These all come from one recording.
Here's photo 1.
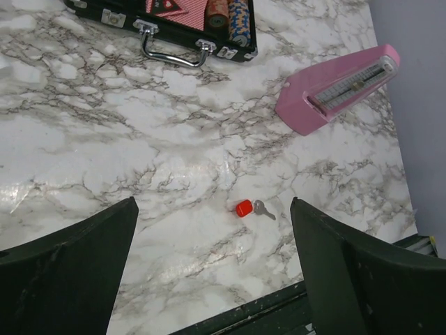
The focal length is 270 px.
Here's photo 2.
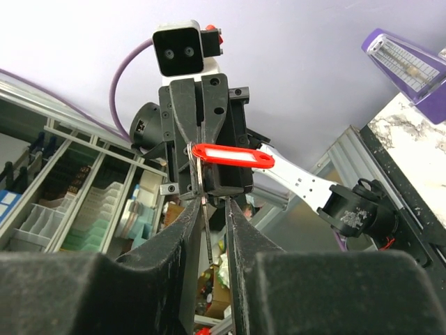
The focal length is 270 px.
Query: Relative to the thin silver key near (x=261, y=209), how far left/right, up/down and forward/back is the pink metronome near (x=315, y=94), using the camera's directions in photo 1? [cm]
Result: right: 9.7, up: 20.2, forward: 0.5
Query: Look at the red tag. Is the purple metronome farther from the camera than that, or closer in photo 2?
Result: farther
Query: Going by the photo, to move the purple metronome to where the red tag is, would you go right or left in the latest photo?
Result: left
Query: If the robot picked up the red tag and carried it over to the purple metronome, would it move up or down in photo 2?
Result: up
